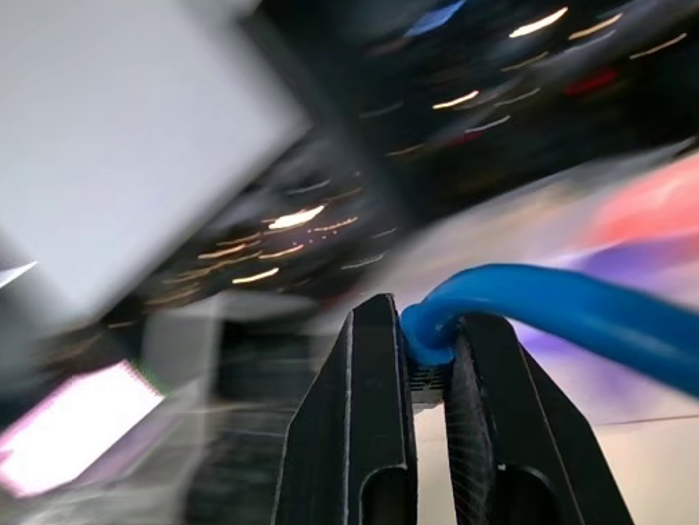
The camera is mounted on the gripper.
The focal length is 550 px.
Operator: Quick one: depth of pixel (409, 346) in mm? A rough figure will do. Format: JSON
Robot: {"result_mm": 81}
Operator: Camera distance of pixel (550, 283) in mm? A rough figure will do. Format: JSON
Robot: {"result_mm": 70}
Operator: what's the real distance pixel (319, 431) to pixel (455, 397)
(in mm) A rough figure will do. Format: JSON
Robot: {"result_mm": 23}
Operator: How far from the camera would you say pixel (659, 354) is in mm? A rough figure will do. Format: JSON
Robot: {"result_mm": 60}
